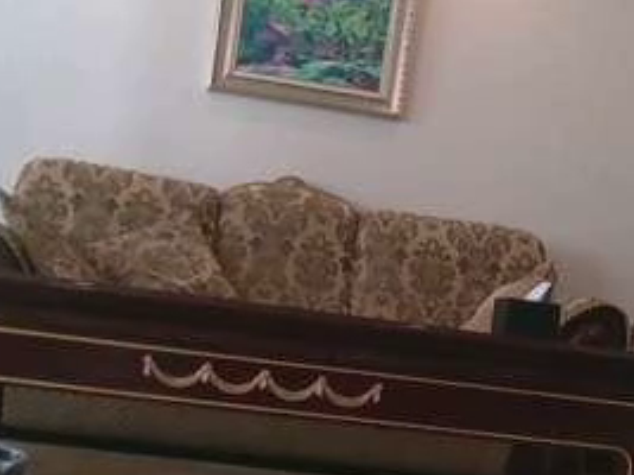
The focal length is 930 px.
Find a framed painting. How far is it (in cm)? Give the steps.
Position in the image: (319, 20)
Edge pixels: (222, 10), (412, 39)
Size in pixels = √((412 − 222)² + (39 − 10)²) = 192 px
Actual size ≈ 78.2 cm
Distance = focal length × actual size ÷ size in pixels = 930 × 78.2 ÷ 192 = 378.8 cm
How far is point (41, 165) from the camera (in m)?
3.424
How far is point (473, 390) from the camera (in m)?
1.821
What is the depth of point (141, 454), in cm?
289.9
